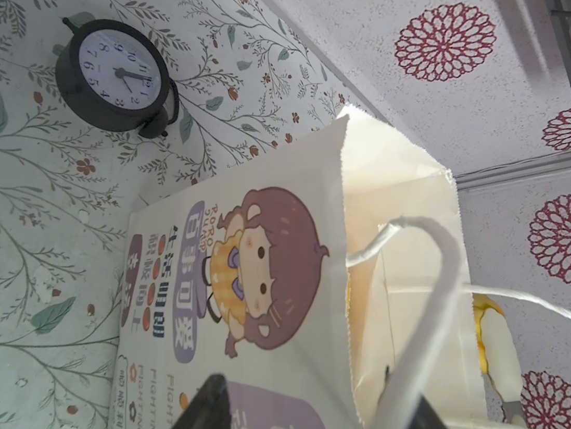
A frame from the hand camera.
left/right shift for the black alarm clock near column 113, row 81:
Left by 17.3 centimeters
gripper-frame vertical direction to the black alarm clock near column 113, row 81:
Up
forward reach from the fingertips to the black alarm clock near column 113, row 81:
26.3 centimeters
